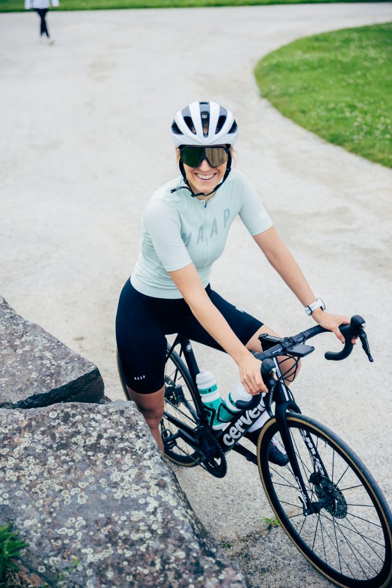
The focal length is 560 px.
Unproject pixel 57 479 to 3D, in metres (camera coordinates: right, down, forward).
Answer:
(-0.63, 0.85, 2.54)

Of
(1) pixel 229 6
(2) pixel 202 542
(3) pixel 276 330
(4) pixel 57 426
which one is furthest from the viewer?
(1) pixel 229 6

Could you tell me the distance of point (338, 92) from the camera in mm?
11359

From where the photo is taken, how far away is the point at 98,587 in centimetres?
215

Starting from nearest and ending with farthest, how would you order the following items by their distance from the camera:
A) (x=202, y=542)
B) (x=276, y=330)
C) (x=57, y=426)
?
(x=202, y=542), (x=57, y=426), (x=276, y=330)

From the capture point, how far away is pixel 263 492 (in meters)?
3.71

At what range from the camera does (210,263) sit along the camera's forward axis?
10.1 ft

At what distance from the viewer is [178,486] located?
261 cm

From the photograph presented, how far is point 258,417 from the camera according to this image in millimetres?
3186

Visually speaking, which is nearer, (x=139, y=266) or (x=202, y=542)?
(x=202, y=542)

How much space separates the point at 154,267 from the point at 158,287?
12 centimetres

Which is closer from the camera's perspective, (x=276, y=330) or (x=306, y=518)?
(x=306, y=518)

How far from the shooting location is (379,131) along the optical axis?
9.37 meters

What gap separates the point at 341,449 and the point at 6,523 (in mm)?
1555

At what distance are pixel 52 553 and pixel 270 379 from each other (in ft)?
4.01

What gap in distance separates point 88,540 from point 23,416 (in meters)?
0.80

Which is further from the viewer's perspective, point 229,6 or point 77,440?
point 229,6

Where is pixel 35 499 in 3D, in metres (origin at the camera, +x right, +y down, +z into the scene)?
(-0.71, 0.91, 2.46)

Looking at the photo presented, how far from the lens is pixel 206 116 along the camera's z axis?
9.03ft

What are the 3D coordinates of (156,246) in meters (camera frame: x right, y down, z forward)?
(-0.20, -0.23, 2.75)

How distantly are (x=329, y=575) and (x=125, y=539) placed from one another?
4.55ft

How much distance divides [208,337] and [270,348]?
658mm

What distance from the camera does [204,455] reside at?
11.6ft
